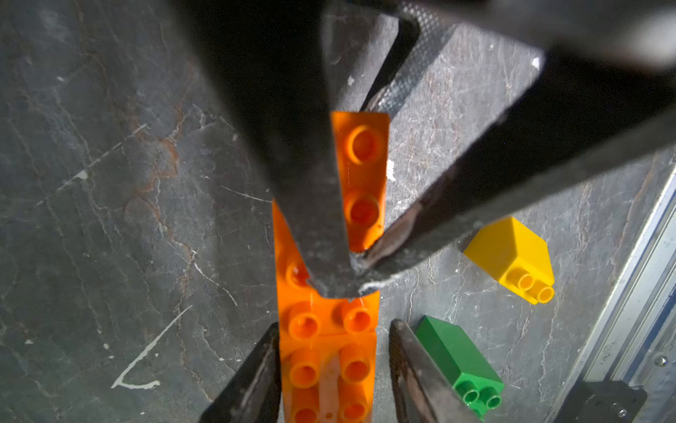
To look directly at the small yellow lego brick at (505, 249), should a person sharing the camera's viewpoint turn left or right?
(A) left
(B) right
(B) right
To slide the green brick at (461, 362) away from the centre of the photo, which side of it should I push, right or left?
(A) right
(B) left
(B) left
